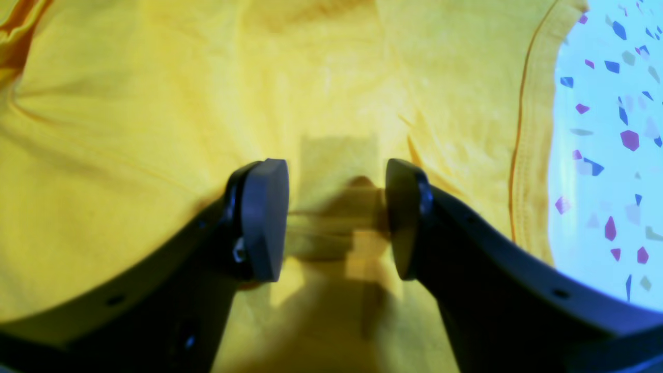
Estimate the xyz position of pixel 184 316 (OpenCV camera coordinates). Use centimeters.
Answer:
(-3.5, 3.0, 6.6)

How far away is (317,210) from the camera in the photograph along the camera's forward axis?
0.14 m

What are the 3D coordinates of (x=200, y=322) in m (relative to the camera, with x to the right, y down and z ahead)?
(-0.034, 0.035, 0.073)

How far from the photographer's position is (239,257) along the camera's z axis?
0.09 meters

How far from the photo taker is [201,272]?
72 millimetres

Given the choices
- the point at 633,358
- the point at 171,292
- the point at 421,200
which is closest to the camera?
the point at 633,358

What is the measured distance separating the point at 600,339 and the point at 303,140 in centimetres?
13.0

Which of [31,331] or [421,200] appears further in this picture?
[421,200]

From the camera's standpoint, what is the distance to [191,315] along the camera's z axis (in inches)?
2.72

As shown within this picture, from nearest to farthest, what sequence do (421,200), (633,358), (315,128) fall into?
(633,358) → (421,200) → (315,128)

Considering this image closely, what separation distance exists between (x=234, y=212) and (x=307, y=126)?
80mm

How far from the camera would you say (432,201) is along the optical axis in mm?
84

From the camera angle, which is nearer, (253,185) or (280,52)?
(253,185)

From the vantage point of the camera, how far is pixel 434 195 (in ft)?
0.28

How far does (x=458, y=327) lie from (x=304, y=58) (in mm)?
148

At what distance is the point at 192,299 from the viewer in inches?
2.72

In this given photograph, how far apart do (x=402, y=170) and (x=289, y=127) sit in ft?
0.25

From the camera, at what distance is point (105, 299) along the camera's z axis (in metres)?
0.05

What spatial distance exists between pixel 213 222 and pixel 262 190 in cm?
1.6

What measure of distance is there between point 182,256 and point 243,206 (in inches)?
0.82

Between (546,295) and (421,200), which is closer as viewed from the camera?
(546,295)

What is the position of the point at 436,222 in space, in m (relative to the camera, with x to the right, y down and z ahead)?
(0.030, 0.010, 0.082)

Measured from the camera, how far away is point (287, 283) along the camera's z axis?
13.6 centimetres
